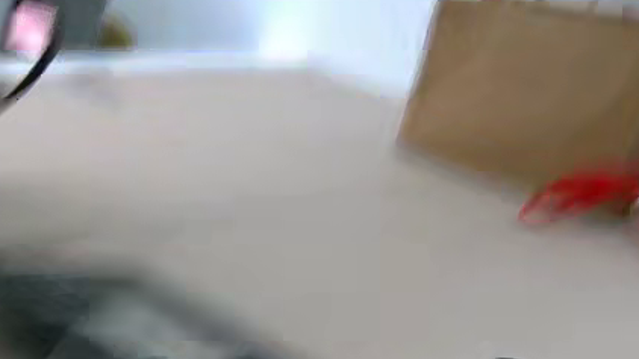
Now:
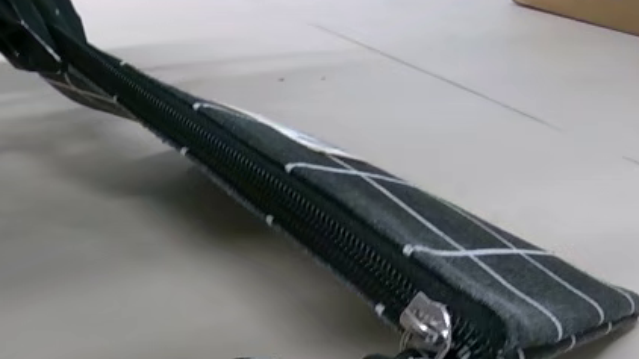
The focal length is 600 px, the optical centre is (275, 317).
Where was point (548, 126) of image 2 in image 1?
[427, 292]
